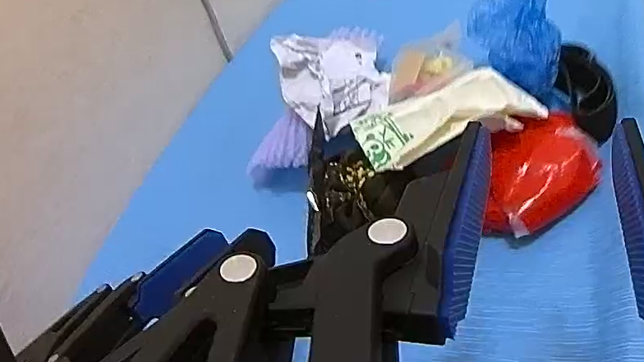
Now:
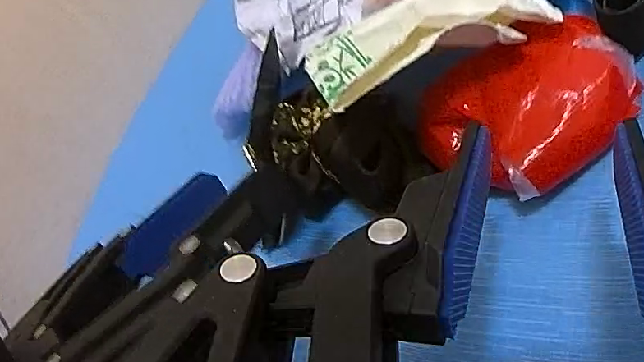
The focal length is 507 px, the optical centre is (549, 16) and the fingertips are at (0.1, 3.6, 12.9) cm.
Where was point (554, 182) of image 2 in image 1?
[542, 223]
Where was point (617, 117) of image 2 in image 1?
[584, 184]
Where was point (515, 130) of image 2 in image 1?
[512, 189]
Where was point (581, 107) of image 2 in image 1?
[560, 176]
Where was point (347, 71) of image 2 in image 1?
[388, 142]
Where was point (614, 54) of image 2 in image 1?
[584, 140]
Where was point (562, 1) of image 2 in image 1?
[547, 100]
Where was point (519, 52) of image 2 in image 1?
[517, 136]
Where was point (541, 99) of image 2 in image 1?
[531, 169]
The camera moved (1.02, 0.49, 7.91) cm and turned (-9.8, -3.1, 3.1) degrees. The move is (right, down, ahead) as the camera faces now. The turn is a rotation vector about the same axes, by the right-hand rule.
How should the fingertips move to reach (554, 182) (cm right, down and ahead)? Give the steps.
In image 1: (542, 223)
Lens distortion: too large to triangulate
Estimated depth ~ 15.7 cm
Right of the camera ~ 0.1 cm
Down from the camera ~ 5.4 cm
From the fingertips = (right, down, depth) - fingertips = (0.1, 5.4, 15.7) - (0.1, 3.6, 12.9) = (0.0, 1.8, 2.8) cm
Between the fingers? no
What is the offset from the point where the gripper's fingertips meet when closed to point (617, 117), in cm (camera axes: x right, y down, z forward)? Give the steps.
In image 1: (584, 184)
Lens distortion: too large to triangulate
Estimated depth ~ 16.5 cm
Right of the camera = (x - centre x) * depth / focal length = (617 - 549) * 16.5 / 507 = 2.2 cm
Down from the camera = (y - centre y) * depth / focal length = (117 - 16) * 16.5 / 507 = 3.3 cm
From the fingertips = (right, down, depth) - fingertips = (2.2, 3.3, 16.5) - (0.1, 3.6, 12.9) = (2.1, -0.3, 3.6) cm
Between the fingers? no
